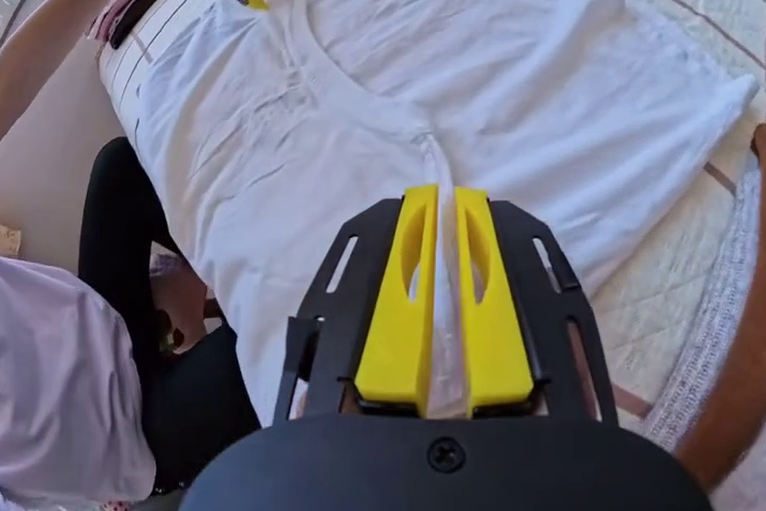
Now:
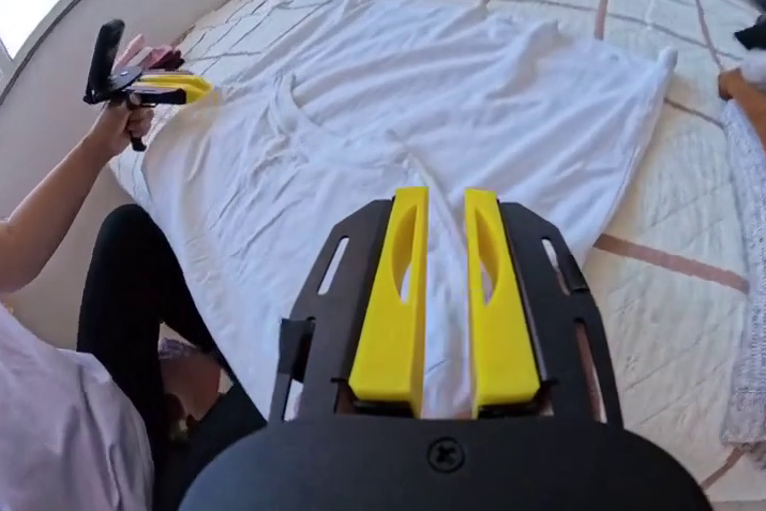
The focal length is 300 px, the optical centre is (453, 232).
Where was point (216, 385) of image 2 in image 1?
[203, 297]
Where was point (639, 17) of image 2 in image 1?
[689, 1]
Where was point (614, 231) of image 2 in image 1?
hidden
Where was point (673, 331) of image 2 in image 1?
hidden
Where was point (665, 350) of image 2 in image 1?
hidden
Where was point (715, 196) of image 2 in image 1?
[671, 293]
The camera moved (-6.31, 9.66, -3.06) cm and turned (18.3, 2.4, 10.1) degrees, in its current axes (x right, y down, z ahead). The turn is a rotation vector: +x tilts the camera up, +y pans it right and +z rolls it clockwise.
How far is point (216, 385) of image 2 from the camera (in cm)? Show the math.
Same point in image 1: (203, 297)
Lens distortion: too large to triangulate
Estimated depth ≈ 48.6 cm
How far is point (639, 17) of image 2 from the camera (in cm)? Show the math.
Same point in image 1: (689, 1)
Lens distortion: too large to triangulate
Estimated depth ≈ 32.2 cm
